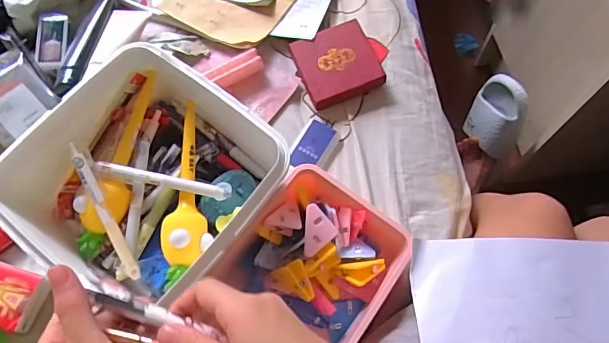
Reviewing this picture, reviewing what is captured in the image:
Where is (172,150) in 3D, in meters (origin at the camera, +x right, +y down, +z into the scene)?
(-0.133, -0.021, 0.459)

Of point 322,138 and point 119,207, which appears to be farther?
point 322,138

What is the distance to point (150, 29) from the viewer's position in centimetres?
55.4

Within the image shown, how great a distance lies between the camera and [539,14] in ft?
2.67

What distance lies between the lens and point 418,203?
19.29 inches

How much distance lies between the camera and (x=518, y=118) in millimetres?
813

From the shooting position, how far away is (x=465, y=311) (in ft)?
1.30

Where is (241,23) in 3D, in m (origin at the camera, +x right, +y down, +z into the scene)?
(-0.077, -0.181, 0.554)

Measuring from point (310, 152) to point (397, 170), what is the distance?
0.325 feet

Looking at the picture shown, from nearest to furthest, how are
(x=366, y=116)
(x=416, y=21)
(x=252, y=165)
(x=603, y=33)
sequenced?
(x=252, y=165) → (x=366, y=116) → (x=416, y=21) → (x=603, y=33)

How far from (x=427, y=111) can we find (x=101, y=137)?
1.188 ft

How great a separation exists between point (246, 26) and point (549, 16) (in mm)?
555

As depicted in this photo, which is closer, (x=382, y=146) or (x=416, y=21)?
(x=382, y=146)

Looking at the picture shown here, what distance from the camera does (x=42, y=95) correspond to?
0.50 meters

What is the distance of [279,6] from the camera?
0.56m

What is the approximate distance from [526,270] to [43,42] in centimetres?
58.5

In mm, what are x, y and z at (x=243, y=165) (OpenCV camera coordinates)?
(-64, -6, 472)

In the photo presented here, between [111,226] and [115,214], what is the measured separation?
20 mm

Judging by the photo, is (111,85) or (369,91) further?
(369,91)

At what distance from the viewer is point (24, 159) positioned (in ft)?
1.30

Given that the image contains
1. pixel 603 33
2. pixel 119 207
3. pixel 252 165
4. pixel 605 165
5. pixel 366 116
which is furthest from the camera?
pixel 605 165

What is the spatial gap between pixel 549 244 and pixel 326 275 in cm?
21.5

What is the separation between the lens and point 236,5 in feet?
1.84
